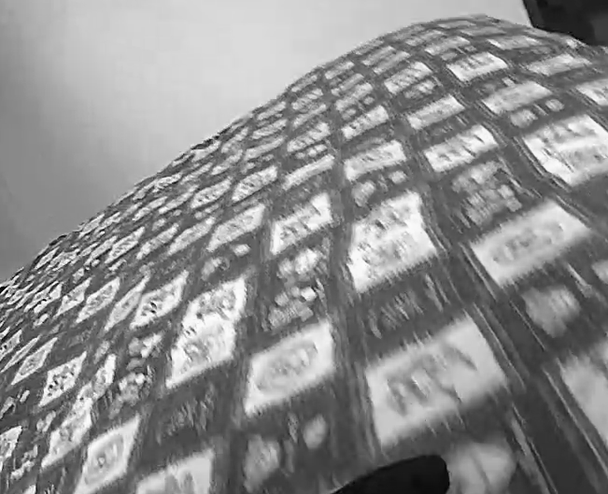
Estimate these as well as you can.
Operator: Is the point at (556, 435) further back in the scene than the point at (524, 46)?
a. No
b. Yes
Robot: a
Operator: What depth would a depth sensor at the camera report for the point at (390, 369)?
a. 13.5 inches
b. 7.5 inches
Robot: a
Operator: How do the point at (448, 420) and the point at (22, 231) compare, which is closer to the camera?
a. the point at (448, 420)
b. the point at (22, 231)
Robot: a
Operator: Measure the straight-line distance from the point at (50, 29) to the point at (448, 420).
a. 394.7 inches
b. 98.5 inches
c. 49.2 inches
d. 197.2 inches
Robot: b
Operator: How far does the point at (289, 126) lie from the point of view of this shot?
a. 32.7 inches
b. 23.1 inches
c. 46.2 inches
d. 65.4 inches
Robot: c
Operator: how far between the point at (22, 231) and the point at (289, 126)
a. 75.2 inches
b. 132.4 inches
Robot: a
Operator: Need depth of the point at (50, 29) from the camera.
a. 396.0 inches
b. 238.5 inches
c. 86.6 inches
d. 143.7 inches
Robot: c
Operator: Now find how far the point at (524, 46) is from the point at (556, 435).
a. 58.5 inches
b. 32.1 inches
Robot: b
